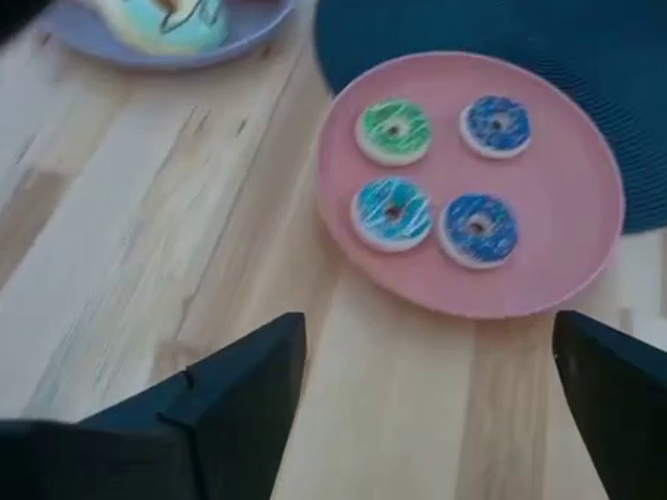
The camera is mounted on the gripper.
(1) Which do you think is wider in real life, the pink plate at pixel (558, 183) or the green donut at pixel (392, 129)?
[A] the green donut
[B] the pink plate
Solution: B
(2) For the purple plate at pixel (70, 21) to end up at the green donut at pixel (392, 129), does it shift right or left?
[A] right
[B] left
Solution: A
(3) State whether the pink plate at pixel (558, 183) lies to the right or left of the purple plate at pixel (70, 21) as seen in the image.
[A] right
[B] left
Solution: A
(4) When the purple plate at pixel (70, 21) is moved to the small blue sprinkled donut at pixel (477, 218), does it go right or left in the photo?
[A] left
[B] right
Solution: B
